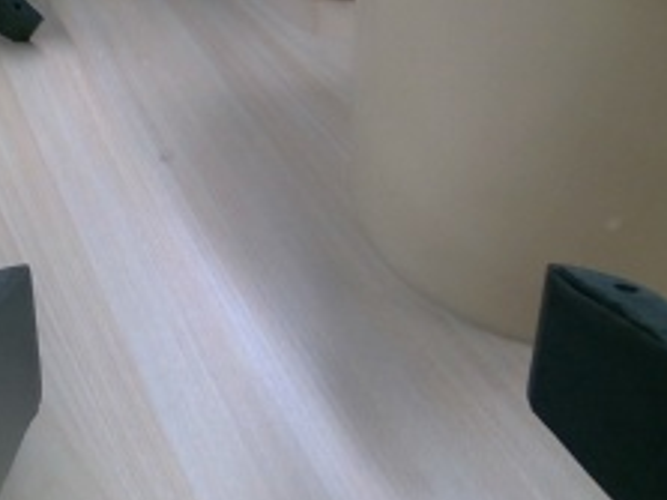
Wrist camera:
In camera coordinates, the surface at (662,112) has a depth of 129 mm.
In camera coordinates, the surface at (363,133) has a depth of 203 mm.
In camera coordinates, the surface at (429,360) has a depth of 203 mm.
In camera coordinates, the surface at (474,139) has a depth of 156 mm.
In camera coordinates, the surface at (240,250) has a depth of 222 mm.
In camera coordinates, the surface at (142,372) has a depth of 194 mm.
